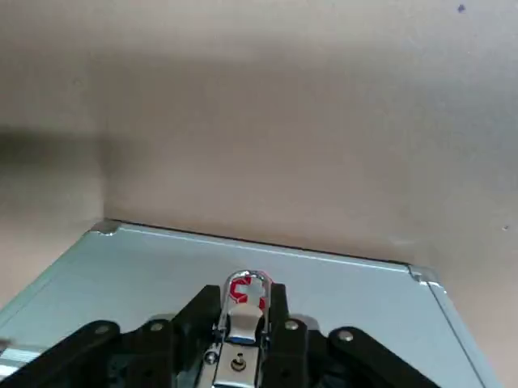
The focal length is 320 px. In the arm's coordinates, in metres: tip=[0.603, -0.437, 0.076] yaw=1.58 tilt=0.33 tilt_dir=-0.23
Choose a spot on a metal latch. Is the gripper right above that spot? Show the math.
Metal latch: pixel (240, 323)
Going straight down, the gripper lands at: (243, 300)
Gap right in the image ≈ 0.001 m
Gap up in the image ≈ 0.002 m
Image right, in the arm's axes = (cos(yaw), sin(yaw)) = (cos(1.58), sin(1.58)) = (-0.009, 1.000)
Image up, in the arm's axes = (-sin(yaw), cos(yaw)) = (-1.000, -0.009)
Move = gap right × image right + gap up × image up = 0.001 × (-0.009, 1.000) + 0.002 × (-1.000, -0.009) = (-0.002, 0.001) m
New position = tip + move = (0.603, -0.437) + (-0.002, 0.001) = (0.601, -0.436) m
Distance to move = √((-0.002)² + 0.001²) = 0.002 m
Lined up (within 0.02 m)? 0.002 < 0.02, so yes
